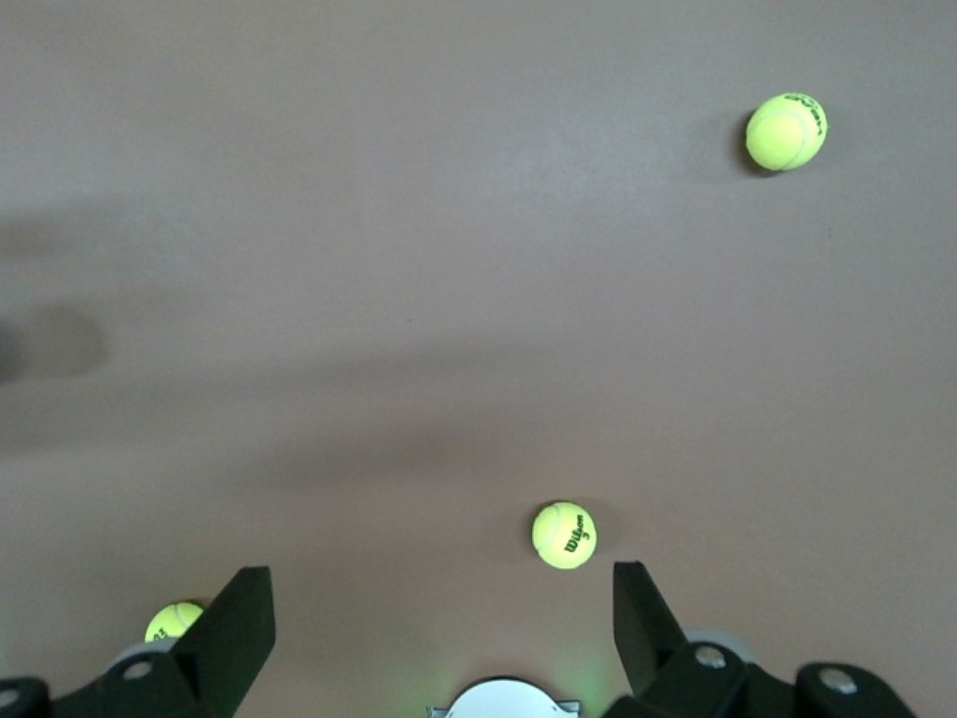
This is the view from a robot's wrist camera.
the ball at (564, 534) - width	68 millimetres
